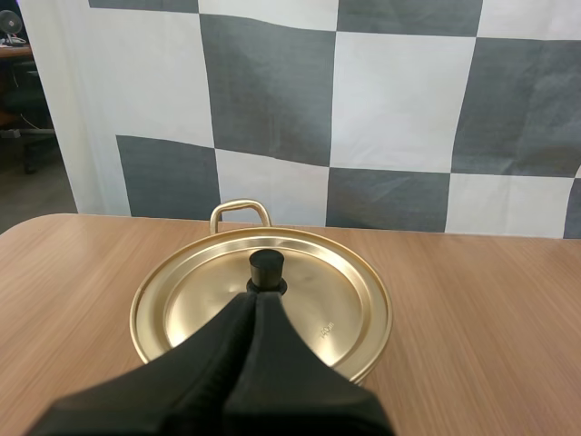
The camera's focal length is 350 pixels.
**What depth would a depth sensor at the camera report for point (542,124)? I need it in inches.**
16.7 inches

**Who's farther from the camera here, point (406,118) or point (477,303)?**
Point (406,118)

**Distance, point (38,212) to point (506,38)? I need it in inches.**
90.6 inches

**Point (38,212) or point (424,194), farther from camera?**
Point (38,212)

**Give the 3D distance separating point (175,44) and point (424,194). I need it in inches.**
14.3 inches

